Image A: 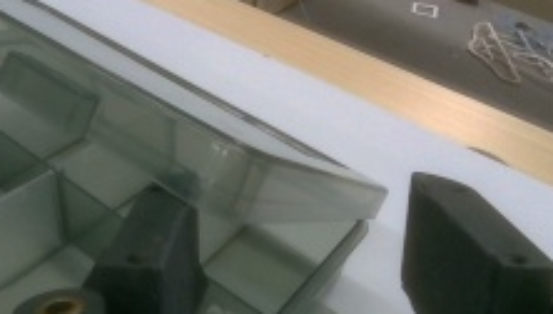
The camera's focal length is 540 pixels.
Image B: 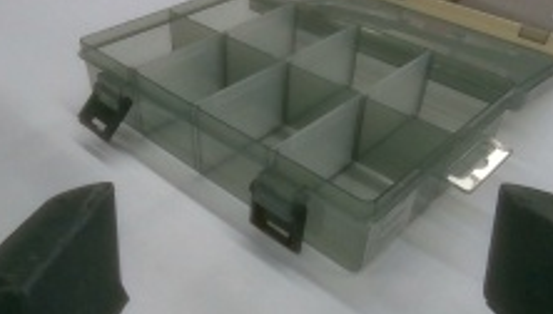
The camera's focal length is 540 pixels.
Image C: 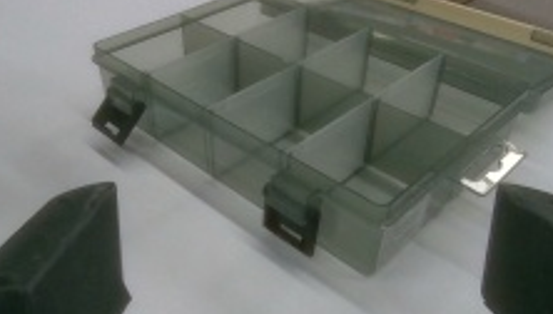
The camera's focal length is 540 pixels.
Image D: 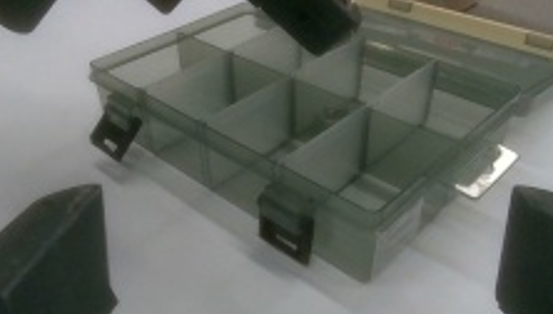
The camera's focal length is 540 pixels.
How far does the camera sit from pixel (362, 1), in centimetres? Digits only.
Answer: 48.2
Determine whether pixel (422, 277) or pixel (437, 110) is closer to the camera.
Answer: pixel (422, 277)
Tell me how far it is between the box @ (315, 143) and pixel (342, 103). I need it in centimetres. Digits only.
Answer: 3.9
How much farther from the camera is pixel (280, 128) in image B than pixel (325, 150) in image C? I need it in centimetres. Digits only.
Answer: 5.7
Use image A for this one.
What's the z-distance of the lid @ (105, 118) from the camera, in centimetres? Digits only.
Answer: 9.2
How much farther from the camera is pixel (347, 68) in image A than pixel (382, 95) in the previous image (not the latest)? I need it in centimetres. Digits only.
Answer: 15.0
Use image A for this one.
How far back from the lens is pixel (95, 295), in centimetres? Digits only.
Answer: 6.8
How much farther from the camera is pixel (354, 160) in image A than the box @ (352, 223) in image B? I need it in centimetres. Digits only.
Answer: 8.7
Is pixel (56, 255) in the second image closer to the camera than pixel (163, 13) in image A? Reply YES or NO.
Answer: YES
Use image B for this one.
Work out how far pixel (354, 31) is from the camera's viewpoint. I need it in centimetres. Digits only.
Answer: 32.2
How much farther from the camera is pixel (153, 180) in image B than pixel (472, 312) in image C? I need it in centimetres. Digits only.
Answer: 5.7
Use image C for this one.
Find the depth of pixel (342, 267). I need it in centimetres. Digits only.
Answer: 23.1
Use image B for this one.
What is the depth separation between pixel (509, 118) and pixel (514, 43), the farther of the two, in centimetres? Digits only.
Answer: 7.3
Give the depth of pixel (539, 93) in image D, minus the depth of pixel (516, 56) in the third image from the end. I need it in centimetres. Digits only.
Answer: -6.1
